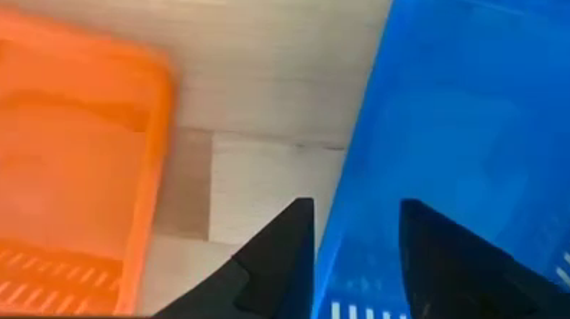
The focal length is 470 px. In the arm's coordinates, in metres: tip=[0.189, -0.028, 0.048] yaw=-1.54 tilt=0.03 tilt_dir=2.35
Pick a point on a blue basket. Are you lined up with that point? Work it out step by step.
Blue basket: pixel (569, 114)
Going straight down, the gripper lands at: (348, 127)
Error right in the image ≈ 0.078 m
Error up in the image ≈ 0.005 m
Image right, in the arm's axes = (cos(yaw), sin(yaw)) = (cos(-1.54), sin(-1.54)) = (0.031, -1.000)
Image up, in the arm's axes = (-sin(yaw), cos(yaw)) = (1.000, 0.031)
Move = error right · image right + error up · image up = 0.078 · (0.031, -1.000) + 0.005 · (1.000, 0.031) = (0.007, -0.078) m
New position = tip + move = (0.189, -0.028) + (0.007, -0.078) = (0.196, -0.106) m
Length of the move = √(0.007² + (-0.078)²) = 0.078 m
Lined up (within 0.02 m)? 0.078 ≥ 0.02, so no
